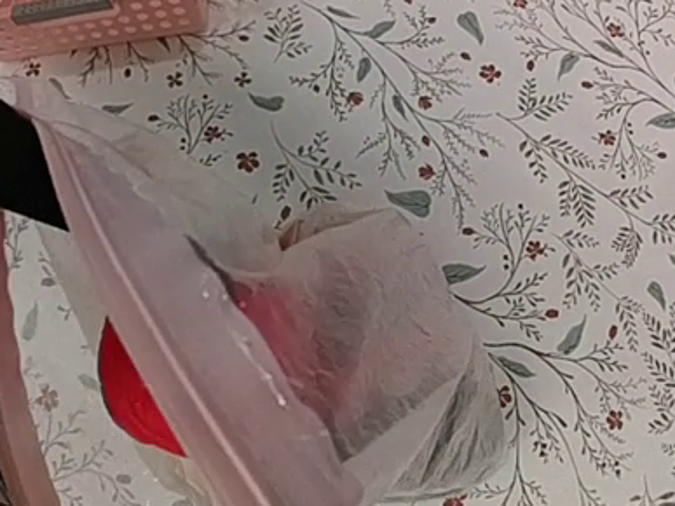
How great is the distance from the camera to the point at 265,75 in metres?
0.439

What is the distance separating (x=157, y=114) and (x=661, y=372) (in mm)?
428

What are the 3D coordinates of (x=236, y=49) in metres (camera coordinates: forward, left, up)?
(0.445, 0.079, 0.160)

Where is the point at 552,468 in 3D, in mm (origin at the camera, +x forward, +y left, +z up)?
(379, -149, -151)

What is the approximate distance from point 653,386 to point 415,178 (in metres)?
0.236

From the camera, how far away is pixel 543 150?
42.8cm

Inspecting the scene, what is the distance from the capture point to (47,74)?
17.32 inches

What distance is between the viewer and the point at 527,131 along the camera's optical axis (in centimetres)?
43.1

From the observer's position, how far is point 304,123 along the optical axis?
43.1 cm

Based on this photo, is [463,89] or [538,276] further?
[463,89]

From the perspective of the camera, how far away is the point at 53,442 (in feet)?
1.240

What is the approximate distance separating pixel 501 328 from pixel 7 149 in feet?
1.163

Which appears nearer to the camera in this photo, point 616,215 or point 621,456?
point 621,456

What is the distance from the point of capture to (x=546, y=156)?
0.426 metres

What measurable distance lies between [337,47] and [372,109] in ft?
0.195

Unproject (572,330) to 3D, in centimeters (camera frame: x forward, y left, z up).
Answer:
(39.9, -16.7, -5.7)

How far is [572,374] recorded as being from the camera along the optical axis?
393 millimetres

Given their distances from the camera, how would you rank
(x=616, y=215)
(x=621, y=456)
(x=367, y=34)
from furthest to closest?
1. (x=367, y=34)
2. (x=616, y=215)
3. (x=621, y=456)

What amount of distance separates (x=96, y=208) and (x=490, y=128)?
0.374 metres

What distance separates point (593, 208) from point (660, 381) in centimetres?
13.9

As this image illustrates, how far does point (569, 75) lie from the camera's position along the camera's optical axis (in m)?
0.442

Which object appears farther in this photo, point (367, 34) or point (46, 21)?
point (367, 34)

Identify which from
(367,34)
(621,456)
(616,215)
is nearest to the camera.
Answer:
(621,456)
